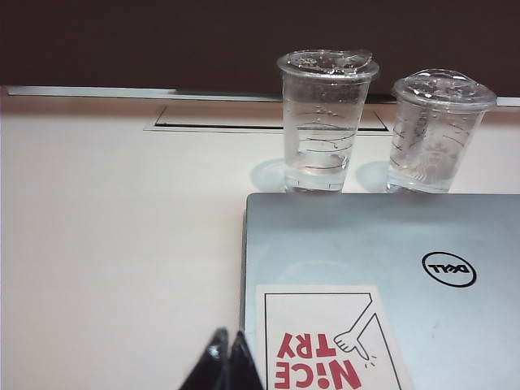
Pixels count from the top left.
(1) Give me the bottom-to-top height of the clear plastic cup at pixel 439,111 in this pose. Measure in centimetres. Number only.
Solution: 13.2
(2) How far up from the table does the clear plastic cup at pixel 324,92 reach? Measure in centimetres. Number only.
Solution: 15.3
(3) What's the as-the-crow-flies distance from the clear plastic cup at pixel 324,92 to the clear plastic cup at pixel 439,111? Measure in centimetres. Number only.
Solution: 10.9
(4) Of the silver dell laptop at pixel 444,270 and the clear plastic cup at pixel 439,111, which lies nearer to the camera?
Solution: silver dell laptop
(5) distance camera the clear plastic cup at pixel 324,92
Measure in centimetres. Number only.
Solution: 32.8
